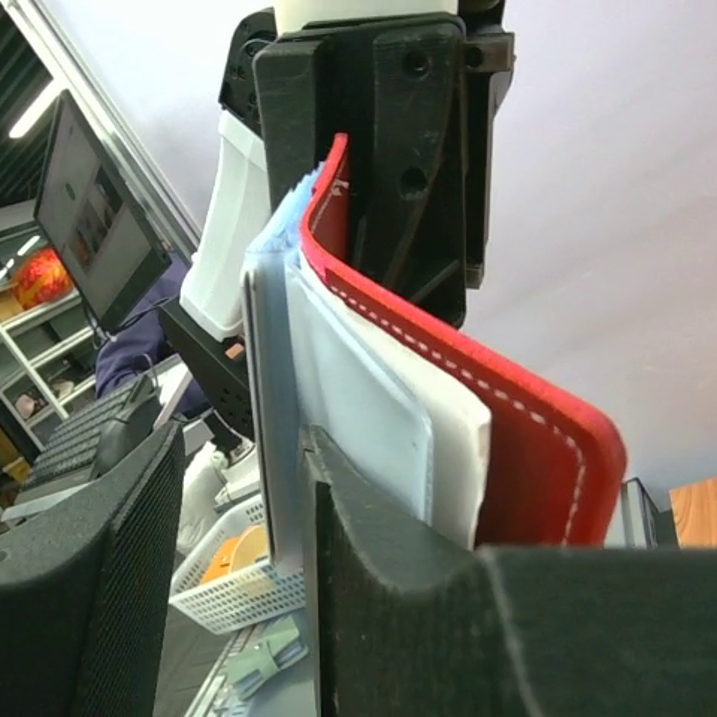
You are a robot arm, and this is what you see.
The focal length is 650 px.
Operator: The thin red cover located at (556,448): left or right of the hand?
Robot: right
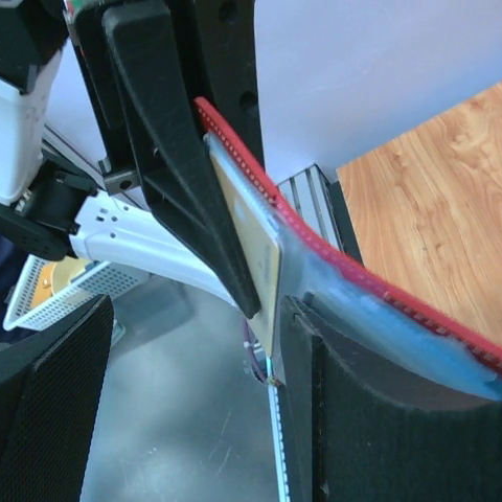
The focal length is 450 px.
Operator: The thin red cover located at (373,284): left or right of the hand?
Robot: right
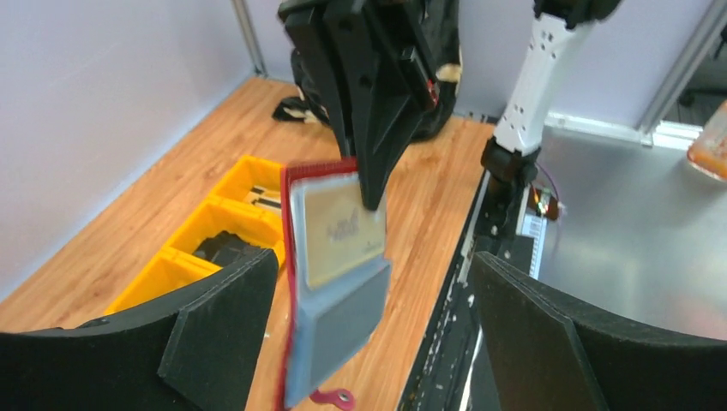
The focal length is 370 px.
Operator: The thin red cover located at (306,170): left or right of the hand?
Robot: left
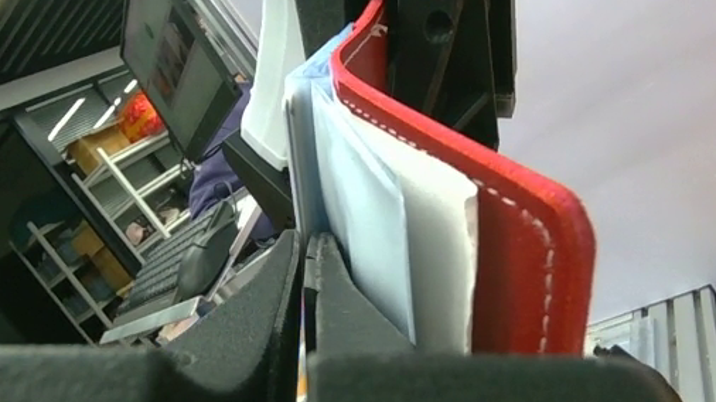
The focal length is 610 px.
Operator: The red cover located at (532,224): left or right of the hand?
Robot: right
